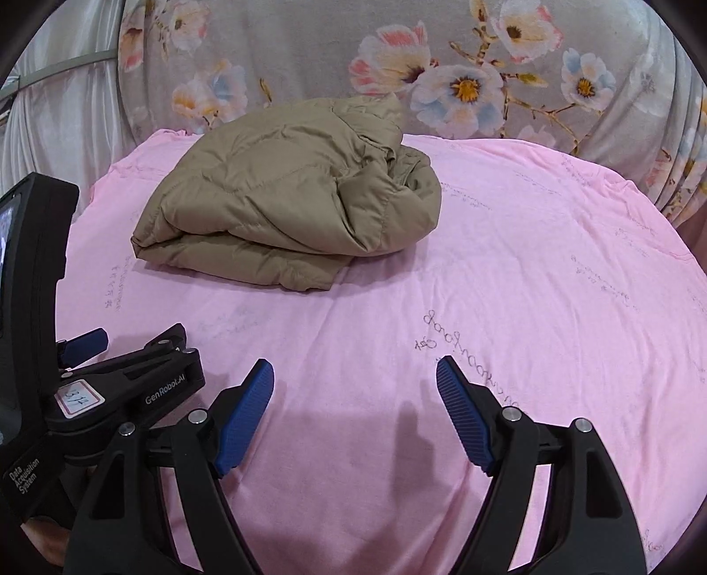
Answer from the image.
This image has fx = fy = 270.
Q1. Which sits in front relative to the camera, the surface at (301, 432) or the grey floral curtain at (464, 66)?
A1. surface at (301, 432)

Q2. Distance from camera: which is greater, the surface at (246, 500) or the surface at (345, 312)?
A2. surface at (345, 312)

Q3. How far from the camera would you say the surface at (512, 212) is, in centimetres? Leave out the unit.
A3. 31.8

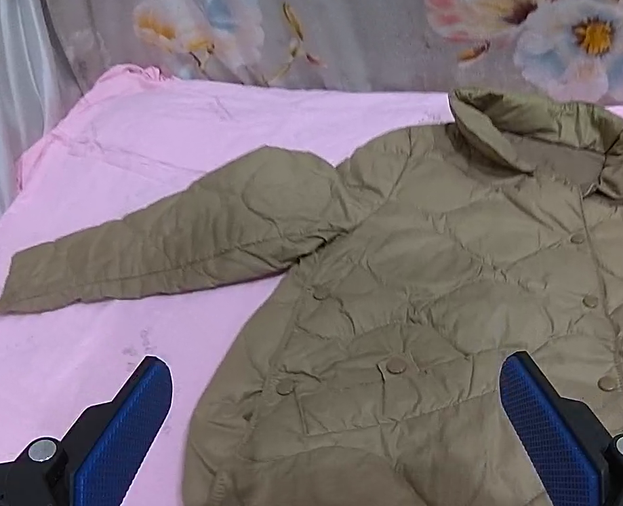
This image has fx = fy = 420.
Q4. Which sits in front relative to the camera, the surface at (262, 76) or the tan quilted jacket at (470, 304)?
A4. tan quilted jacket at (470, 304)

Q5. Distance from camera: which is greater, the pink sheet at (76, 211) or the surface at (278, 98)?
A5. surface at (278, 98)

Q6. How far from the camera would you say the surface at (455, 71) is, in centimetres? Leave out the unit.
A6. 58.6

